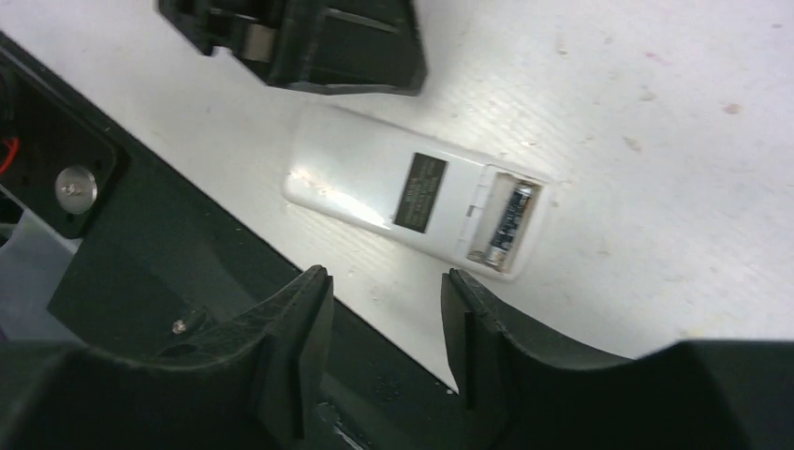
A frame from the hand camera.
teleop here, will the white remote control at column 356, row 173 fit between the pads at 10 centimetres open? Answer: Yep.
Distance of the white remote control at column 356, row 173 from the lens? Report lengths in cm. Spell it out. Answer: Twenty-one centimetres.
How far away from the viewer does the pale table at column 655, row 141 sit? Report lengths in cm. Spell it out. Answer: Nineteen centimetres.
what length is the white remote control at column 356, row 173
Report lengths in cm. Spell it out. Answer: Thirteen centimetres.
